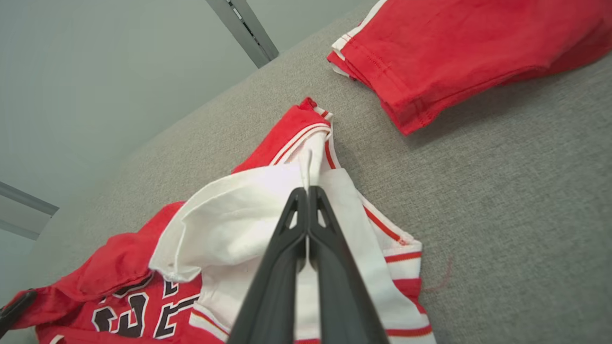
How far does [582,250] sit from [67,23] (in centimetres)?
85.0

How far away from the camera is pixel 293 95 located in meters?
0.298

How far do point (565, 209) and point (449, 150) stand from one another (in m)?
0.069

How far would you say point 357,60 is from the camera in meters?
0.240

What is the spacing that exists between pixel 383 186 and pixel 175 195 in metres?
0.250

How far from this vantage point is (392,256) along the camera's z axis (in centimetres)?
15.4

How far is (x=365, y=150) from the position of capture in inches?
8.28

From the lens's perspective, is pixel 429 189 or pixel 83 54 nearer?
pixel 429 189

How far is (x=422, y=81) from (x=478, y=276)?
0.122 metres

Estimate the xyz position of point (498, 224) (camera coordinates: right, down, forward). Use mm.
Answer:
(109, 29, 148)

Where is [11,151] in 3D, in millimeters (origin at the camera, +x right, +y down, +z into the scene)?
(-846, -60, 688)

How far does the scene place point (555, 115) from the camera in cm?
16.1

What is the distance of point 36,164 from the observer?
0.736 metres

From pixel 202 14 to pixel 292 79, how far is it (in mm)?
418

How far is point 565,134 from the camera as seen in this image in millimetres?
154

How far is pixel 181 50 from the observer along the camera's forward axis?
24.47 inches

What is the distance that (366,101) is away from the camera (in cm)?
23.9

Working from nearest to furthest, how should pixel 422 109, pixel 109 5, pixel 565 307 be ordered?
pixel 565 307 < pixel 422 109 < pixel 109 5

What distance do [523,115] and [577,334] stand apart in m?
0.126

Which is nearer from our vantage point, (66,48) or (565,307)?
(565,307)

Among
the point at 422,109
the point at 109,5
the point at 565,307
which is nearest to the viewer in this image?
the point at 565,307

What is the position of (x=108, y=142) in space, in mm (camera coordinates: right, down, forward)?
(-580, -87, 739)

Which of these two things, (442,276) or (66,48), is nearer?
(442,276)
